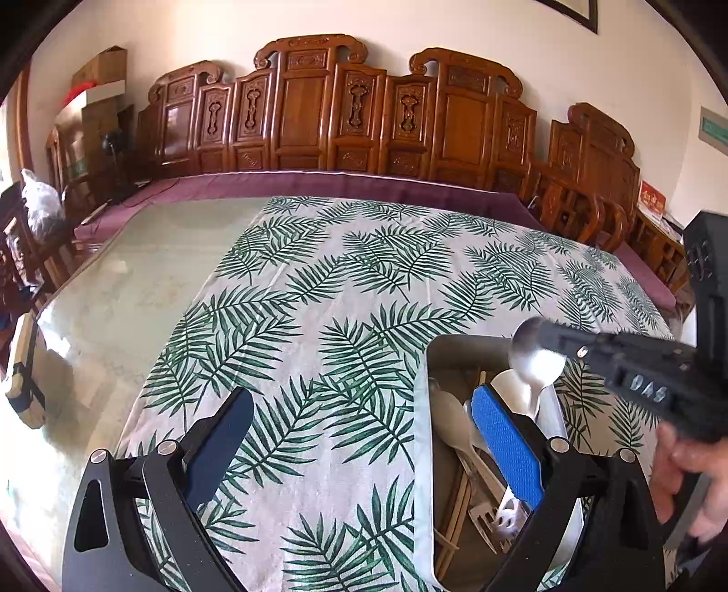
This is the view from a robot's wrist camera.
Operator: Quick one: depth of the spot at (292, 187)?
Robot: about 0.918 metres
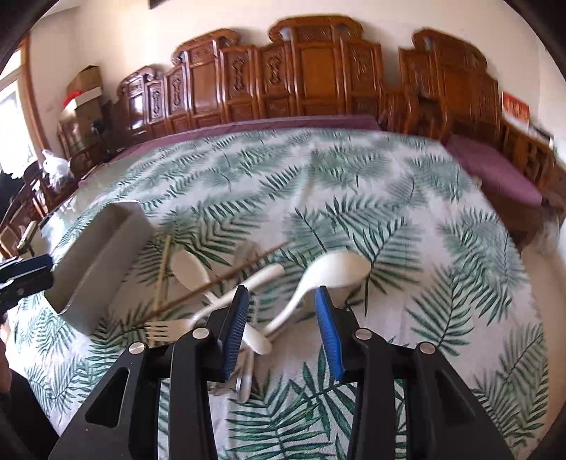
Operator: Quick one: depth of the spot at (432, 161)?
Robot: about 0.371 metres
